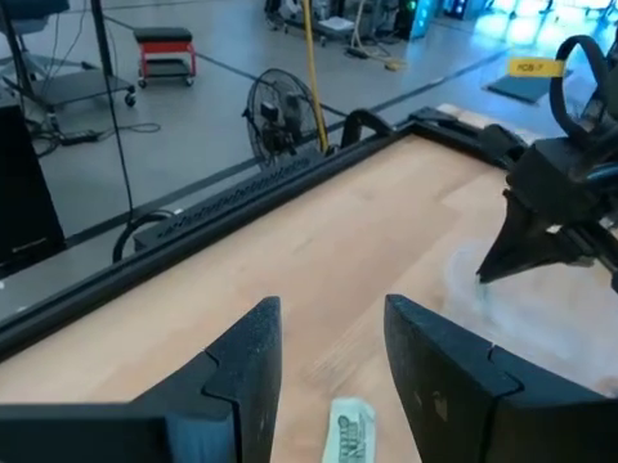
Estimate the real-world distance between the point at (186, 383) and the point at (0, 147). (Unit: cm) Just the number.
154.1

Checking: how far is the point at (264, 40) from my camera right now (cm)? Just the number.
413.5

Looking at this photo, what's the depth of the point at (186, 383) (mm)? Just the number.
61

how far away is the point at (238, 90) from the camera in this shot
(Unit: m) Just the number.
3.041

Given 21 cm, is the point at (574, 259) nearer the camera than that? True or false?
False.

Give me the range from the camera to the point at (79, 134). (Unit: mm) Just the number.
2264

